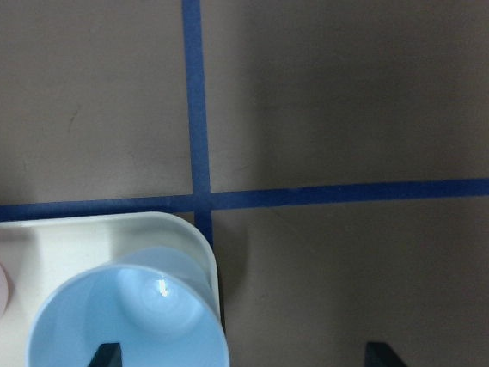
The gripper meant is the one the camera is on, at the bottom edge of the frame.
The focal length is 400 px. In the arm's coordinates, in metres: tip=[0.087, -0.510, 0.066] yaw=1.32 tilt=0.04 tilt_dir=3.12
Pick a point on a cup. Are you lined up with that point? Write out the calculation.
Cup: pixel (148, 301)
Going straight down, the gripper lands at: (239, 297)
Error right in the image: about -0.054 m
Error up in the image: about 0.000 m
Image right, in the arm's axes = (cos(yaw), sin(yaw)) = (cos(1.32), sin(1.32)) = (0.248, 0.969)
Image up, in the arm's axes = (-sin(yaw), cos(yaw)) = (-0.969, 0.248)
Move = error right * image right + error up * image up = -0.054 * (0.248, 0.969) + 0.000 * (-0.969, 0.248) = (-0.013, -0.052) m
New position = tip + move = (0.087, -0.510) + (-0.013, -0.052) = (0.074, -0.562) m
Distance to move = sqrt((-0.013)^2 + (-0.052)^2) = 0.054 m
Lined up (within 0.02 m)? 0.054 >= 0.02, so no
